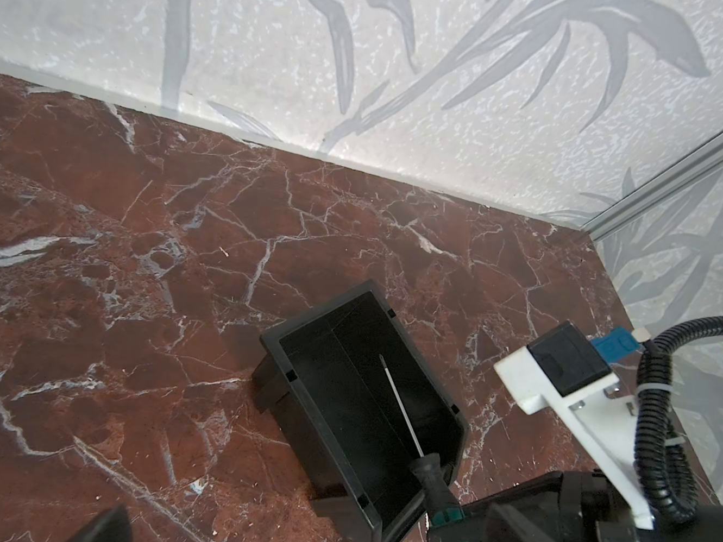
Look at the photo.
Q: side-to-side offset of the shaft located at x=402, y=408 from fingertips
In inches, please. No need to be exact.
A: 4 inches right.
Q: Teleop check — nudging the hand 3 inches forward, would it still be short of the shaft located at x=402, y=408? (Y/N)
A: Y.
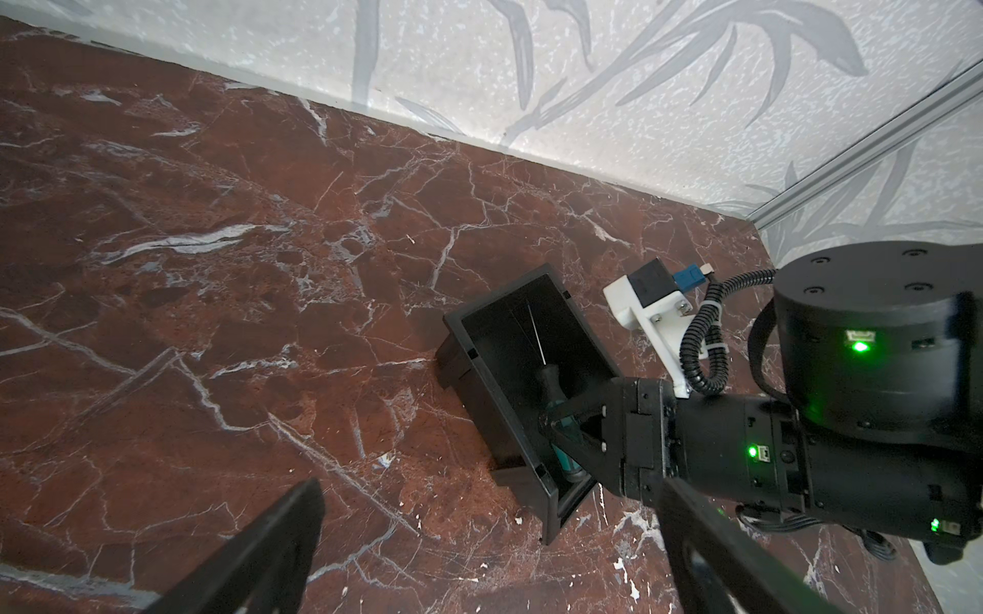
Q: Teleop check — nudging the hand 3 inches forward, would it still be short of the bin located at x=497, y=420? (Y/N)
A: Y.
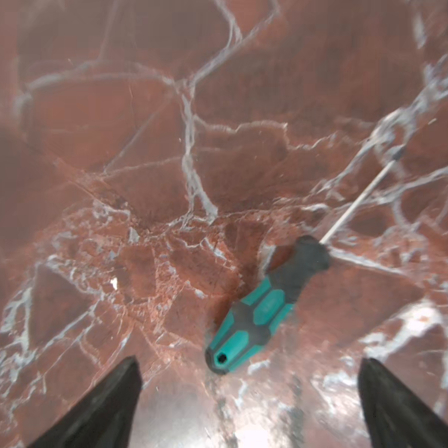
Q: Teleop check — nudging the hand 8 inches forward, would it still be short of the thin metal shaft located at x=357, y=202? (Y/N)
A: N.
